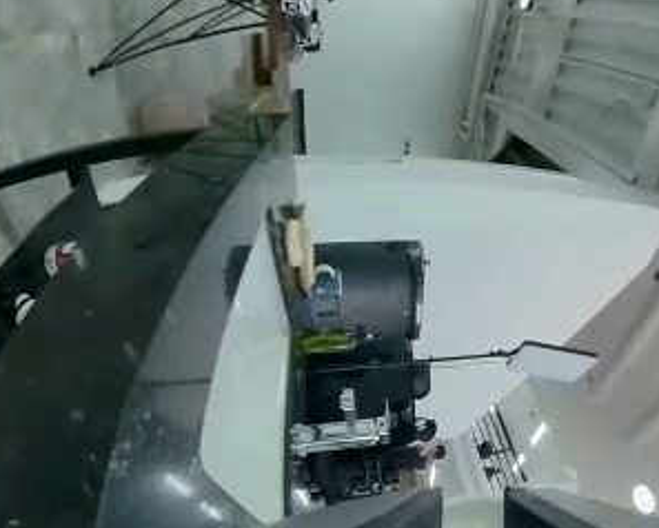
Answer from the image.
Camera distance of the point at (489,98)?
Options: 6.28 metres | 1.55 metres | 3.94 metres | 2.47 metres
3.94 metres
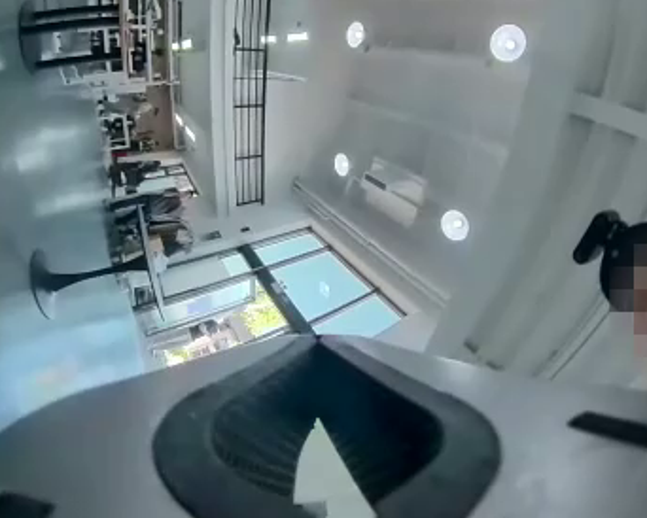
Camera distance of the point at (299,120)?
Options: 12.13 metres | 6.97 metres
6.97 metres
